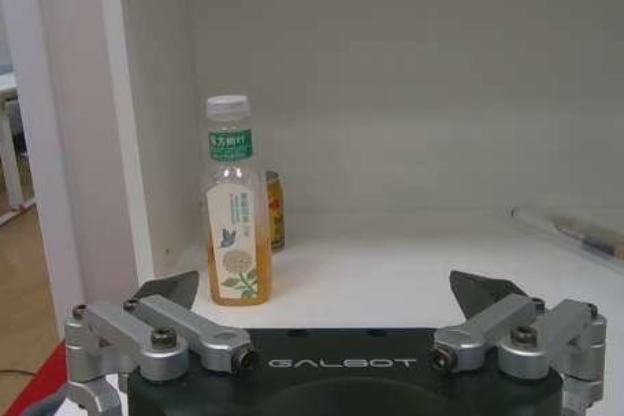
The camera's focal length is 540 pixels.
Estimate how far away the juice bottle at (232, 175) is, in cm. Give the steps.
True size ≈ 20.1 cm
Edges: (227, 97), (242, 304)
Size in the image = √((242 − 227)² + (304 − 97)²) = 208 px
Depth = focal length × true size / size in the image = 540 × 20.1 / 208 = 52.2 cm
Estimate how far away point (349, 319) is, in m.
0.503
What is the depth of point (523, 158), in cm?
74.1
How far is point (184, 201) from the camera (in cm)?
67.2
